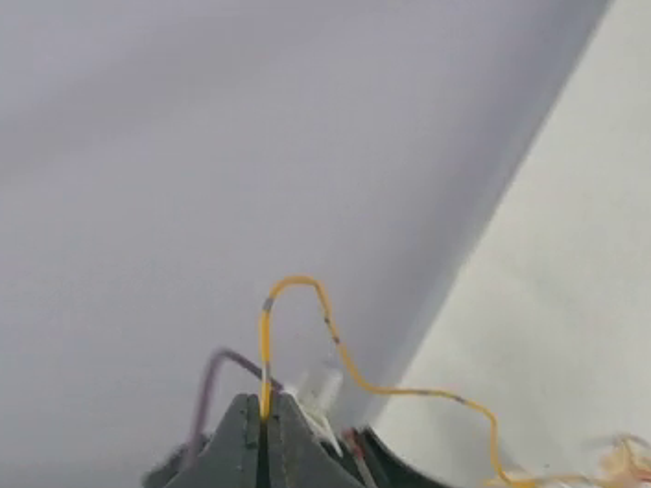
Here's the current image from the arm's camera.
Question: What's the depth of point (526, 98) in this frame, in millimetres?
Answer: 812 millimetres.

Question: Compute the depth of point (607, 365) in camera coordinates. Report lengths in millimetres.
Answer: 562 millimetres.

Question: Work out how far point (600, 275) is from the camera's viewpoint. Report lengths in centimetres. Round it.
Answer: 60 centimetres.

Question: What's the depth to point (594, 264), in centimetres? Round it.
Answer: 61 centimetres.

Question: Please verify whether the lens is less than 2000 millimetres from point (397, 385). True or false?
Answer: True.

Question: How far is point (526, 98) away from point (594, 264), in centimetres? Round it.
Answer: 27 centimetres.

